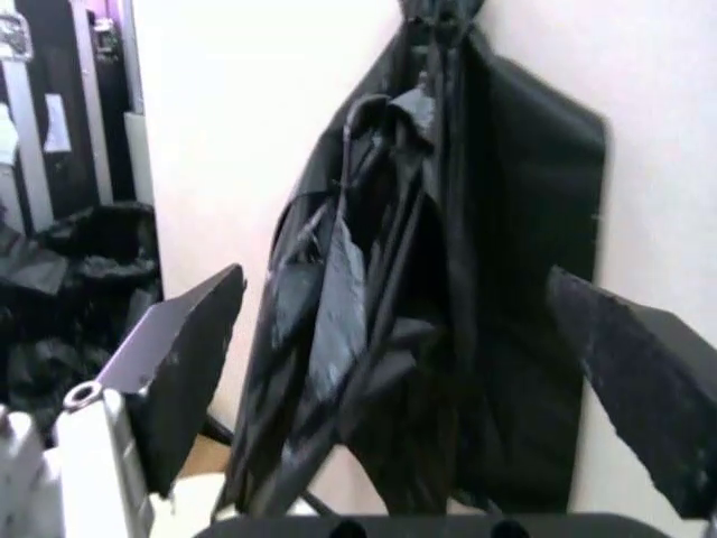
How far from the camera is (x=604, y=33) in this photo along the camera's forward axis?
0.929ft

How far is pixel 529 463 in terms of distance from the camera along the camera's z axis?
32.6cm

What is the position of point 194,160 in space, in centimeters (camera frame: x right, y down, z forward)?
(-27.5, -14.5, 63.0)

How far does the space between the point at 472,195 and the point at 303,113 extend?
0.822 ft

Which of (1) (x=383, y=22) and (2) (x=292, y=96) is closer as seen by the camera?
(1) (x=383, y=22)

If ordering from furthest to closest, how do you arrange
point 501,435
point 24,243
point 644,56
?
point 24,243 → point 501,435 → point 644,56

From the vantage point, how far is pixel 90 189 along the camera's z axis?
1017 millimetres

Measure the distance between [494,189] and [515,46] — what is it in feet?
0.329

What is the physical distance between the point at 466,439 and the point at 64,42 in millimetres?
1161

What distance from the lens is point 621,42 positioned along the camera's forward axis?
0.278 metres

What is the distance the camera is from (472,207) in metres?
0.327

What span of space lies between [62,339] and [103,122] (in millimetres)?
473

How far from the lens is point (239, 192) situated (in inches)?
22.76

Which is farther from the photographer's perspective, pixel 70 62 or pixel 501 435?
pixel 70 62

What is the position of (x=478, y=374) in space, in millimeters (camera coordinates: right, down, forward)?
(119, 73, 342)

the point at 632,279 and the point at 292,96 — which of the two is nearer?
the point at 632,279

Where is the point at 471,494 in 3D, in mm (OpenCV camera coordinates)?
(114, 161, 349)

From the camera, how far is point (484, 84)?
306 millimetres

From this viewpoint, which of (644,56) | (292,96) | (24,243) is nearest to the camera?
(644,56)

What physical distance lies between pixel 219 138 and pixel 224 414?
40.0 cm

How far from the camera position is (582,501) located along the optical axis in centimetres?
36.2

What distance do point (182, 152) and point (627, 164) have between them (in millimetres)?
645

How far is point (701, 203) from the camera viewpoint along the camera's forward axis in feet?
0.881
